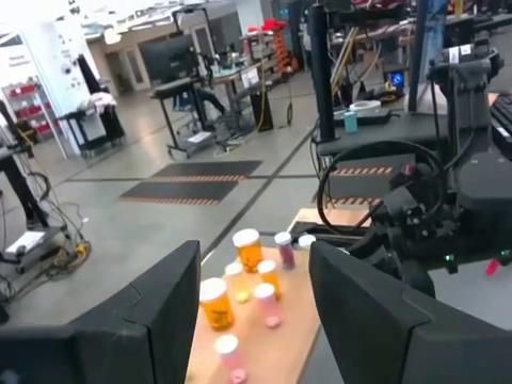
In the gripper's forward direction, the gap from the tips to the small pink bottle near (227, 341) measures 22.5 centimetres.
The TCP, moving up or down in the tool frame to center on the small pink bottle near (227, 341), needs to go 24.5 centimetres down.
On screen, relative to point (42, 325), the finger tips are higher.
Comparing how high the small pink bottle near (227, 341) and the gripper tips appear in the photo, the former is lower.
